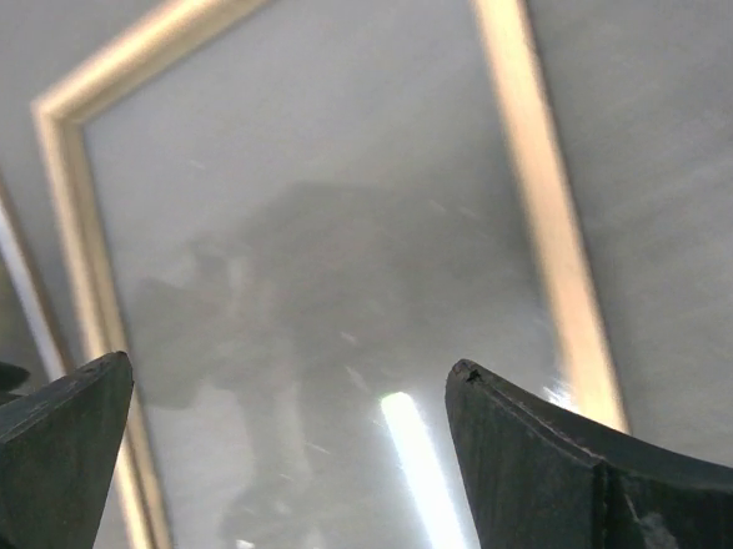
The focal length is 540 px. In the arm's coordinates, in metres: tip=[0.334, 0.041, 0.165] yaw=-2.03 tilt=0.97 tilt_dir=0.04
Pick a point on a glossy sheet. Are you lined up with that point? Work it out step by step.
Glossy sheet: at (324, 267)
Going straight down, the gripper lands at: (456, 327)
Offset right in the picture: about -0.075 m
Offset up in the picture: about 0.030 m
Picture right, in the arm's axes = (cos(yaw), sin(yaw)) = (cos(-2.03), sin(-2.03)) = (-0.443, -0.896)
Picture up, in the arm's axes = (-sin(yaw), cos(yaw)) = (0.896, -0.443)
Move = offset right * picture right + offset up * picture up = -0.075 * (-0.443, -0.896) + 0.030 * (0.896, -0.443) = (0.060, 0.054) m
Goal = tip + move = (0.334, 0.041) + (0.060, 0.054) = (0.394, 0.095) m
Length of the move = sqrt(0.060^2 + 0.054^2) = 0.081 m
Lined up (within 0.02 m)? 0.081 >= 0.02, so no
